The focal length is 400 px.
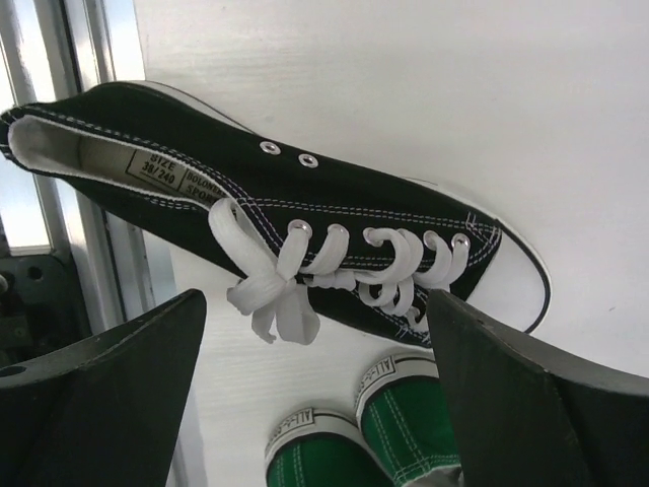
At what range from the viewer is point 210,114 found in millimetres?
196

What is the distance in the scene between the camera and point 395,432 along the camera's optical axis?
202 mm

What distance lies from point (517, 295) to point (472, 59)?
0.13 m

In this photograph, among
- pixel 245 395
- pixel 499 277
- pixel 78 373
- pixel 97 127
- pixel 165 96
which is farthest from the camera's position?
pixel 245 395

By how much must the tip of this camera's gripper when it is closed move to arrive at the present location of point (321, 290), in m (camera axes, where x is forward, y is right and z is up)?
(0.015, 0.003, 0.002)

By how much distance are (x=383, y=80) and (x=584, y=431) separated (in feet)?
0.60

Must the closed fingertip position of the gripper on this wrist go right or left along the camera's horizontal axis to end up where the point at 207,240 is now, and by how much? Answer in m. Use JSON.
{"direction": "left", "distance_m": 0.043}

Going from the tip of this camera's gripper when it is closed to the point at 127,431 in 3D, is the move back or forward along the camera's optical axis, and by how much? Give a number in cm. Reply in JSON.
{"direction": "back", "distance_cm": 5.9}

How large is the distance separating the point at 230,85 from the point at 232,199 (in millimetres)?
82

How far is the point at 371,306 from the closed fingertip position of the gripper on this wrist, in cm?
4.2

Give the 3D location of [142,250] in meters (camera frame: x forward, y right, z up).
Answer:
(0.223, -0.102, -0.002)

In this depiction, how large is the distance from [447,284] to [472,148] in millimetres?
84

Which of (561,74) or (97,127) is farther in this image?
(561,74)

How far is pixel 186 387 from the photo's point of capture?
129 mm

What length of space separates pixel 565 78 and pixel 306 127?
14.3 centimetres

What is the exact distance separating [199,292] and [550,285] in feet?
0.71

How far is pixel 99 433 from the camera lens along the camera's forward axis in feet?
0.26

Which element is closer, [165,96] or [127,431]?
[127,431]

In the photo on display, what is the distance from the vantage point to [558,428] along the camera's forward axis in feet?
0.22

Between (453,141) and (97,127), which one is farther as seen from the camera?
(453,141)

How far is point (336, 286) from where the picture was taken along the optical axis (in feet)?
0.52

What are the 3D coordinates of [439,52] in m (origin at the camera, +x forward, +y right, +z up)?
(0.203, 0.059, 0.100)

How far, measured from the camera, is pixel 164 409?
11.1 centimetres

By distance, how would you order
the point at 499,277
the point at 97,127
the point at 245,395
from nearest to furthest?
the point at 97,127 < the point at 499,277 < the point at 245,395

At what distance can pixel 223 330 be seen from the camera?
23.4 cm

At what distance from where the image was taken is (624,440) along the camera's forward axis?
55mm

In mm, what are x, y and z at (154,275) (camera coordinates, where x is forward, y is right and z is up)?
(223, -96, -16)
